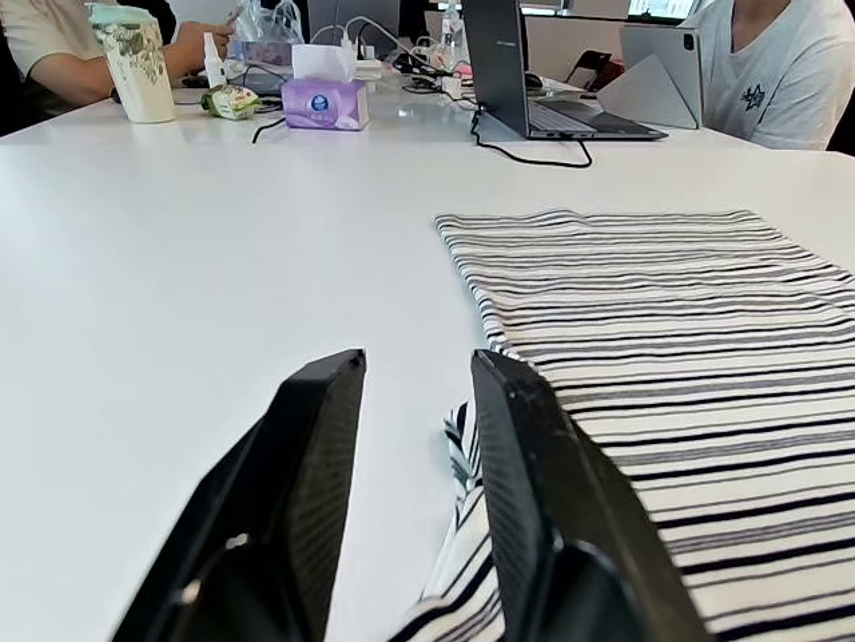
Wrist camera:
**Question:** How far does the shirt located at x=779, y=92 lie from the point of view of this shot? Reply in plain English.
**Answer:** 0.804m or so.

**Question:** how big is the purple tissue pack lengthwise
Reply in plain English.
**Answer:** Around 0.128m, longest side.

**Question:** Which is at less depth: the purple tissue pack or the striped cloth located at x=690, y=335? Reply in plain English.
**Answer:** The striped cloth sits closer.

